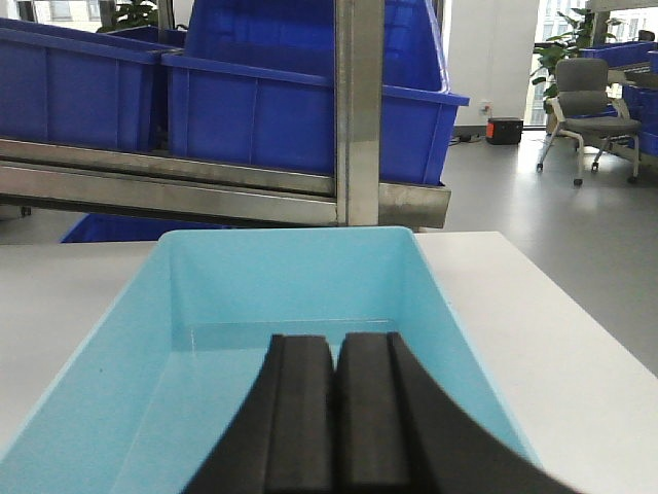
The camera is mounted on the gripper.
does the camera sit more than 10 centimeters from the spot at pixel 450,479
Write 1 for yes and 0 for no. 0
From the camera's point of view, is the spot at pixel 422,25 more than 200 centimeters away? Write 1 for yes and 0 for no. 0
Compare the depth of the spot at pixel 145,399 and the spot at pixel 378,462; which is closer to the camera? the spot at pixel 378,462
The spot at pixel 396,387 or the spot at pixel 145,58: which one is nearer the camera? the spot at pixel 396,387
